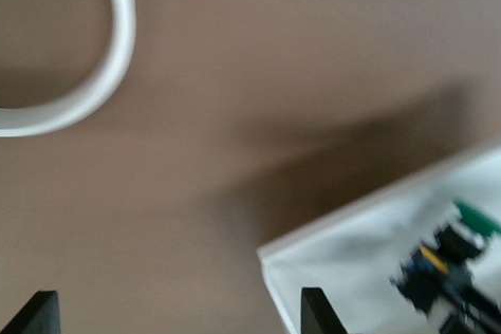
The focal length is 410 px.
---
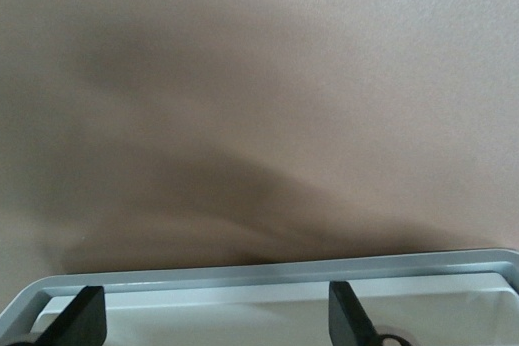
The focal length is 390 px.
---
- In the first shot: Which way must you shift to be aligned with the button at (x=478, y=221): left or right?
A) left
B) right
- B
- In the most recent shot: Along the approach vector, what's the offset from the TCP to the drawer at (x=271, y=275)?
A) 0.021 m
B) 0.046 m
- B
